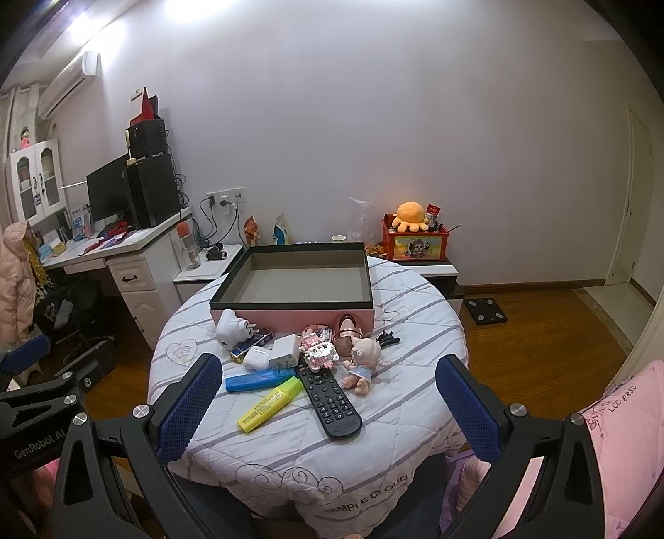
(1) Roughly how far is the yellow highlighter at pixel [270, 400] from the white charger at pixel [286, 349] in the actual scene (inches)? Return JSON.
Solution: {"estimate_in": 3.2}
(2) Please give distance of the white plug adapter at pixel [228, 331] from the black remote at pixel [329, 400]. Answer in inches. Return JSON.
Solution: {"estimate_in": 7.5}
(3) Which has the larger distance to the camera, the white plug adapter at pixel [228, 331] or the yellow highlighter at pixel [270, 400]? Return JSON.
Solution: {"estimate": "white plug adapter"}
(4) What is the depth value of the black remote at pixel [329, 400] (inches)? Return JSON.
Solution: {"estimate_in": 11.5}
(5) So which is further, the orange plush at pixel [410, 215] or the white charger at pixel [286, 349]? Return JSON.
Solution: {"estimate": "orange plush"}
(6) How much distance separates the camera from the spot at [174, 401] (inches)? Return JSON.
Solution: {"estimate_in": 2.7}
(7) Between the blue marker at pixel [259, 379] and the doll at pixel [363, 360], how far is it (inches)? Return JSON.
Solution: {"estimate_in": 5.6}
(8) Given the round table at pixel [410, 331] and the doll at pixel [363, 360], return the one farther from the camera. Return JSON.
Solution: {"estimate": "round table"}
